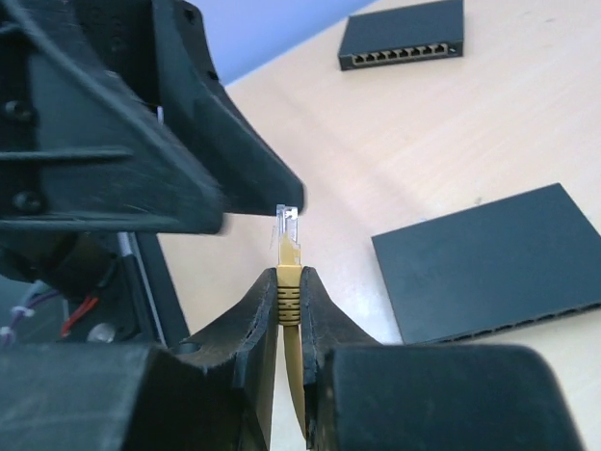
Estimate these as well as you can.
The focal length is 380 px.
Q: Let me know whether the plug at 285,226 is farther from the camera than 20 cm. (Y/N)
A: N
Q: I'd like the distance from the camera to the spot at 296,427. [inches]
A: About 2.4 in
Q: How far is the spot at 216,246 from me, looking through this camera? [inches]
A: About 16.1 in
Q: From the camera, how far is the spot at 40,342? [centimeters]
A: About 39.8 cm
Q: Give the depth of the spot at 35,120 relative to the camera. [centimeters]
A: About 13.1 cm
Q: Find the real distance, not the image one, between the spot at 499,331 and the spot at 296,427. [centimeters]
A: About 26.1 cm
